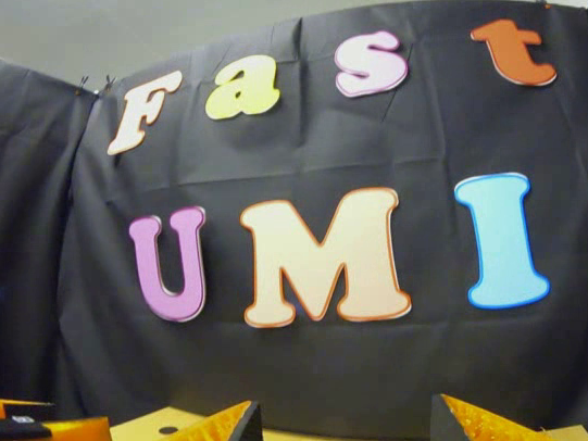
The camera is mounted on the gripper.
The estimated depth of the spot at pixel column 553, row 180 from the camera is 23.4in.
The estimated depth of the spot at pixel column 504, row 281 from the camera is 23.5in.
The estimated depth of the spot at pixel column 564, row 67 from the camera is 24.3in.
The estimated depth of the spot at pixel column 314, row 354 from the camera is 27.4in.
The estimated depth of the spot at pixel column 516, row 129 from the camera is 25.7in.
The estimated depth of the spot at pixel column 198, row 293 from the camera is 31.8in.
